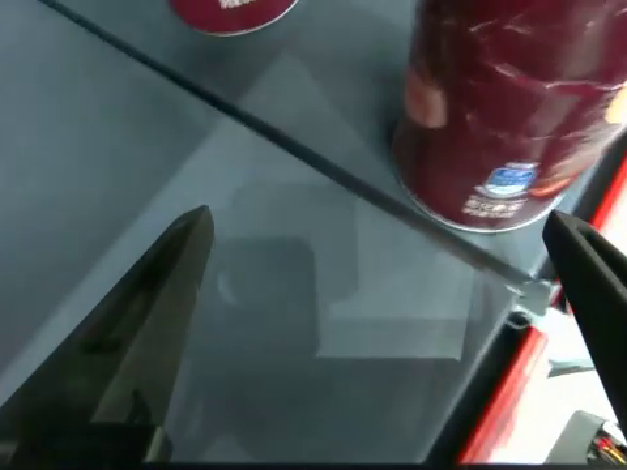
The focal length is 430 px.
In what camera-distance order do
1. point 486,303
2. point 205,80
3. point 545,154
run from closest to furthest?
point 545,154, point 486,303, point 205,80

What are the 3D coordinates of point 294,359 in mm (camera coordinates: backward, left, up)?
(-151, 6, -44)

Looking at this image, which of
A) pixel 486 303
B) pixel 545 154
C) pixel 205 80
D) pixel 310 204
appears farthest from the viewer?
pixel 205 80

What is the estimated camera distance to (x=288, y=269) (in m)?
0.164

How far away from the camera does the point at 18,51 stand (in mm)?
218

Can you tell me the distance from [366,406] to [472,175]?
82 millimetres

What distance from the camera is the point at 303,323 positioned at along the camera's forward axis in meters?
0.156

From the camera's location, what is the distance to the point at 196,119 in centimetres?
19.3

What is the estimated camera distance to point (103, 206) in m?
0.184

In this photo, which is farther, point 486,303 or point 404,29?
point 404,29

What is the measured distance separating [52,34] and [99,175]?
8.5 centimetres

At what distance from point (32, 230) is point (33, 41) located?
0.099m

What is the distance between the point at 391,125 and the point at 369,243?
0.173 ft

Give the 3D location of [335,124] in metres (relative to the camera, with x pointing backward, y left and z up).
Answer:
(-0.183, -0.010, 0.046)

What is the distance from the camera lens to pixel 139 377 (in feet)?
0.279

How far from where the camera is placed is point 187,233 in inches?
4.47

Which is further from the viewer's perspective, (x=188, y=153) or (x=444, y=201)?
(x=188, y=153)

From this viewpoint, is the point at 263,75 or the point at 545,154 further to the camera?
the point at 263,75

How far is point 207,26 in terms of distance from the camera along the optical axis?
20.1cm

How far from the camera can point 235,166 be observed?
0.599ft

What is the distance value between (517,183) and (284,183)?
0.294ft

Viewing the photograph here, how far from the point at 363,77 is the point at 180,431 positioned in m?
0.155

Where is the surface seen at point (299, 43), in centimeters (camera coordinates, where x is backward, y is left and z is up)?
(-20.0, 0.6, 8.7)
